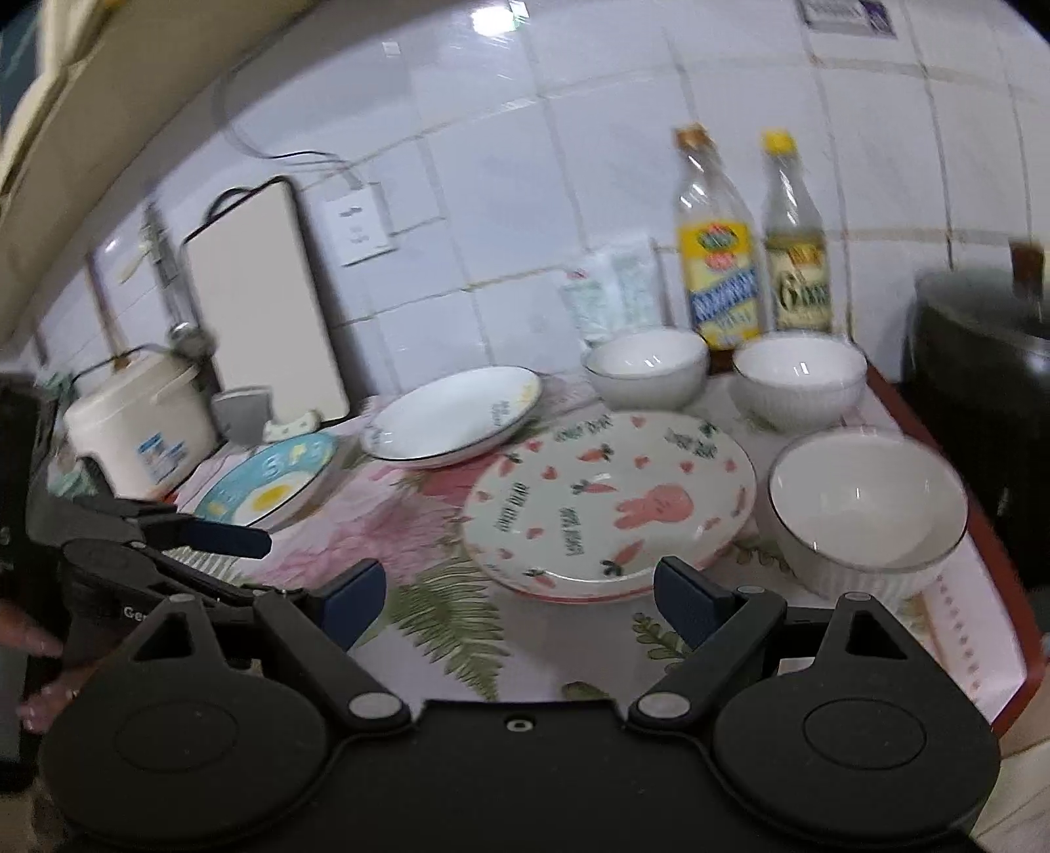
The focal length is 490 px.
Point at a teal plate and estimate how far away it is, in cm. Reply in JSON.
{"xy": [271, 481], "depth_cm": 56.3}
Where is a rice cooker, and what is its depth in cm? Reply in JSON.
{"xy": [147, 430], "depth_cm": 61.7}
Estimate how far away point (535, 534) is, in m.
0.35
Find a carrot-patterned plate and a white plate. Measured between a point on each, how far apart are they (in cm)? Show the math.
Carrot-patterned plate: pixel (574, 516), depth ≈ 35.2 cm
White plate: pixel (453, 418), depth ≈ 57.7 cm
Difference in the image plane ≈ 14.6 cm
Depth difference = 57.7 - 35.2 = 22.5 cm
Total distance = sqrt(difference in the image plane^2 + depth difference^2) = sqrt(14.6^2 + 22.5^2) = 26.8 cm
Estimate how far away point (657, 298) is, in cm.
50.7
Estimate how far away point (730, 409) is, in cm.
43.1
